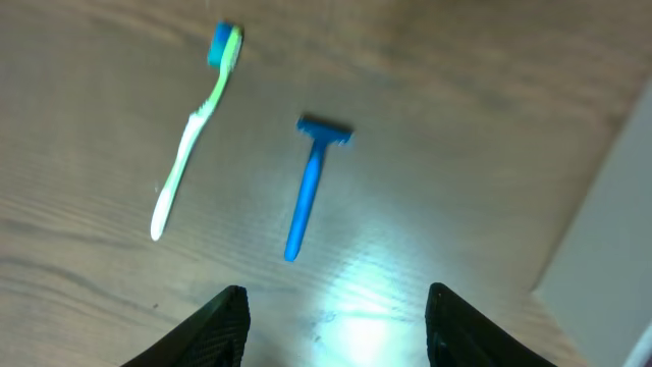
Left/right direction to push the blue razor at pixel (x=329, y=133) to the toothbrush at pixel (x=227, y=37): left.
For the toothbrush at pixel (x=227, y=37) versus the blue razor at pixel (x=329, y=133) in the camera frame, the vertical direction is up.
